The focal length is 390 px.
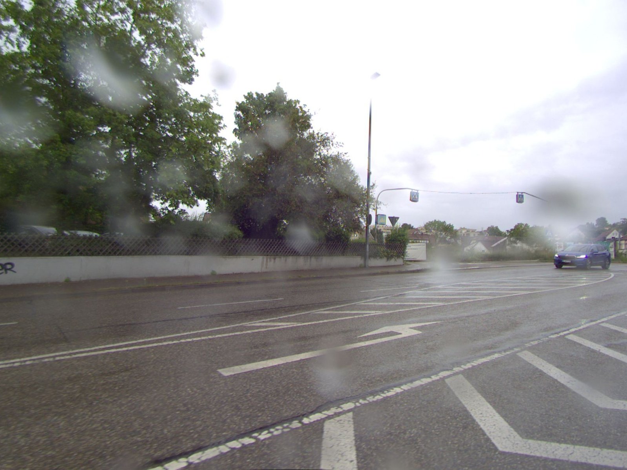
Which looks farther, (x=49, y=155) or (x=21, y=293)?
(x=49, y=155)

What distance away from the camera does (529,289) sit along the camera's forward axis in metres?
13.1

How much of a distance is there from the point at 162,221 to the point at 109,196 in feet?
8.22

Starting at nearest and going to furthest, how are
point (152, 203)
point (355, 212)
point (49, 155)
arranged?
point (49, 155) → point (152, 203) → point (355, 212)

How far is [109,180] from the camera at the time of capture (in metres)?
15.0

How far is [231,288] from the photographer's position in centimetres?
1189

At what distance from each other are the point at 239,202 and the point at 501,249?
29.7 m

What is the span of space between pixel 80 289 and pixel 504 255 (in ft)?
130

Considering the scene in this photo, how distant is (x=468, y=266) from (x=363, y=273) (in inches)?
339

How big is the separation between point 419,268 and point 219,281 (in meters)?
11.7

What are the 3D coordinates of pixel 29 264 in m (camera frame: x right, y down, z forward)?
(-9.03, 0.89, 11.81)

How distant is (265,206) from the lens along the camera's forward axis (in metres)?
21.4

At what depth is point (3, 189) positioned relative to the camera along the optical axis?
1227cm

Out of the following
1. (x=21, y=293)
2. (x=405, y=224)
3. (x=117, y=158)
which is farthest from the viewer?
(x=405, y=224)

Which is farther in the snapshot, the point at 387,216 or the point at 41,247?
the point at 387,216

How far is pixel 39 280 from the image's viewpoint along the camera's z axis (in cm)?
1191

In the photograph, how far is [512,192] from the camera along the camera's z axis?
38.5m

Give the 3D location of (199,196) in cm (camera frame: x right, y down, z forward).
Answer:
(-456, -147, 1516)

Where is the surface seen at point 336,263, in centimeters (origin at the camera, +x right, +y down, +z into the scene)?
(119, 148, 2053)

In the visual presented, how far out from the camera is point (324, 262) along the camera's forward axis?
790 inches

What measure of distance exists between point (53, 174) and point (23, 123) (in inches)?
72.1

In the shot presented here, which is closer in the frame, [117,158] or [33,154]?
[33,154]

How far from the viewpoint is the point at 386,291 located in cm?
1193
